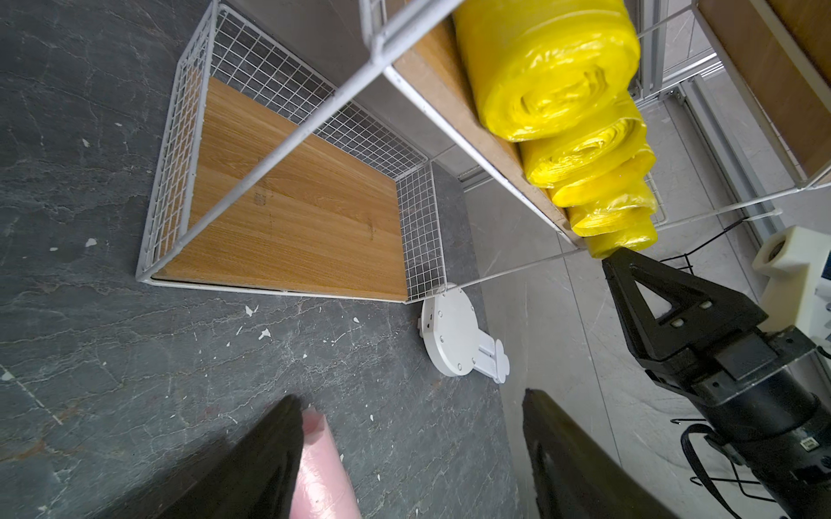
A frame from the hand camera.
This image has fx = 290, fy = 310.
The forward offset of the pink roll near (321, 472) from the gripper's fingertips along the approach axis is 2.7 inches.
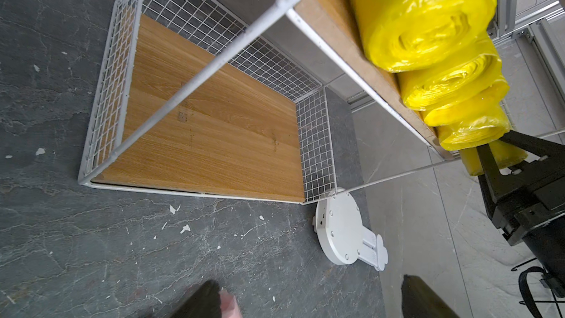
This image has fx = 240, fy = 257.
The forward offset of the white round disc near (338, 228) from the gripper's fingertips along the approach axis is 10.3 inches.
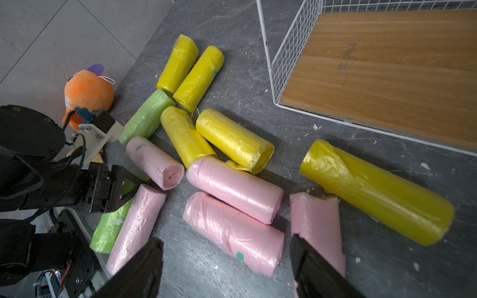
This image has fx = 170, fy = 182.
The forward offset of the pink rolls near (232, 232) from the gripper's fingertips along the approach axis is 3.2 inches.
